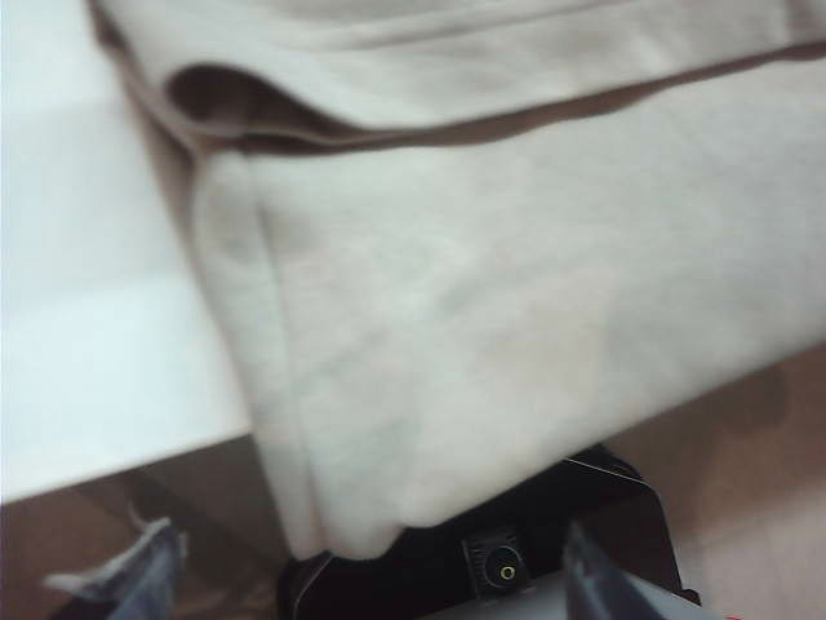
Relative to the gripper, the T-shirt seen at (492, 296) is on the right.
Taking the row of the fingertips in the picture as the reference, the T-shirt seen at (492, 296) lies above it.
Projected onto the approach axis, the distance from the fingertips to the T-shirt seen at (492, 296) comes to 6.4 cm.
